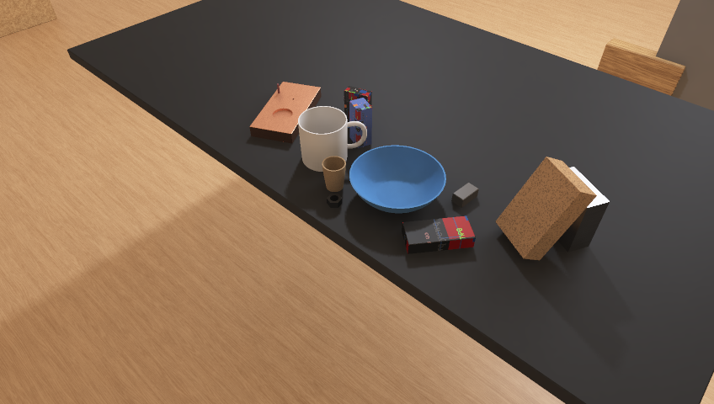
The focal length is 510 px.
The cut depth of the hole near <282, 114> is 0.6 cm.
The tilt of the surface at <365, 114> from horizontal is 90°.
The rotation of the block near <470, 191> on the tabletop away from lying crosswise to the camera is 42°.
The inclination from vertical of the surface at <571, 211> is 0°.
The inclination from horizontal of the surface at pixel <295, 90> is 0°.
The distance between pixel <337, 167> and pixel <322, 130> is 12.5 cm.
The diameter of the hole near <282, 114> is 4.6 cm.
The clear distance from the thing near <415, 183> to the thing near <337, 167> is 1.0 cm.
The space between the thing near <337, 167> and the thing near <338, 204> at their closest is 1.7 cm.
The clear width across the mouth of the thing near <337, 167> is 4.1 cm.
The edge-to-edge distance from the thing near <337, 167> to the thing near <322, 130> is 2.3 cm.
